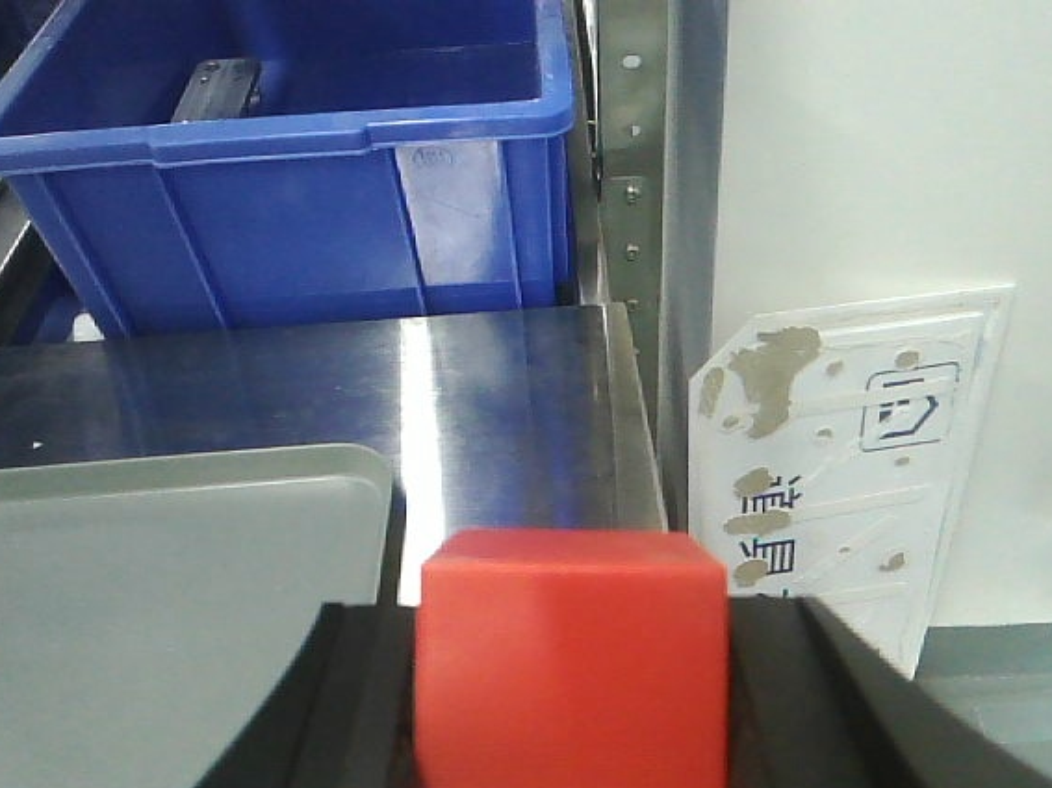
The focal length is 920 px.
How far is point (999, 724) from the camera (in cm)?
128.9
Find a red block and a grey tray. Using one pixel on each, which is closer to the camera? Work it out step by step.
Red block: at (572, 701), depth ≈ 9.5 cm
Grey tray: at (162, 614), depth ≈ 42.7 cm
Compare the depths: 9.5 < 42.7
Closer: red block
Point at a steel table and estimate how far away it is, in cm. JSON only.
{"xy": [496, 397], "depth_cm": 53.9}
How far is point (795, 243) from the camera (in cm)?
81.8
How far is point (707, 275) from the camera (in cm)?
75.5
